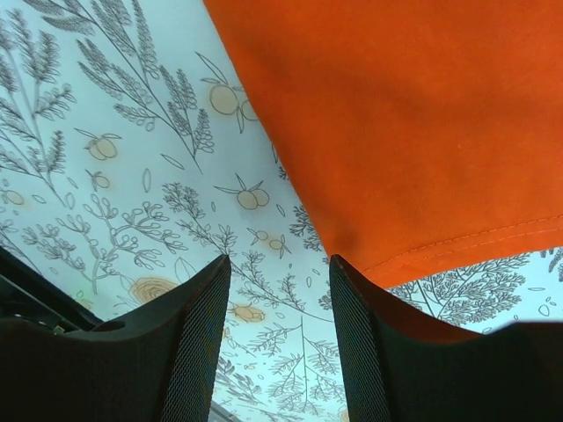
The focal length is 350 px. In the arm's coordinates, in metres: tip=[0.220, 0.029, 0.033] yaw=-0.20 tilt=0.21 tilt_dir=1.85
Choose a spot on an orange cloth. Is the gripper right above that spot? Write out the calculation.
Orange cloth: pixel (409, 113)
Going straight down, the gripper lands at: (283, 224)
Error right in the image ≈ 0.045 m
Error up in the image ≈ 0.060 m
Image right, in the arm's axes = (cos(yaw), sin(yaw)) = (cos(-0.20), sin(-0.20)) = (0.980, -0.199)
Image up, in the arm's axes = (-sin(yaw), cos(yaw)) = (0.199, 0.980)
Move = error right × image right + error up × image up = 0.045 × (0.980, -0.199) + 0.060 × (0.199, 0.980) = (0.056, 0.050) m
Target = tip + move = (0.220, 0.029) + (0.056, 0.050) = (0.276, 0.079) m
Distance to move = √(0.056² + 0.050²) = 0.075 m
Lined up (within 0.02 m)? 0.075 ≥ 0.02, so no
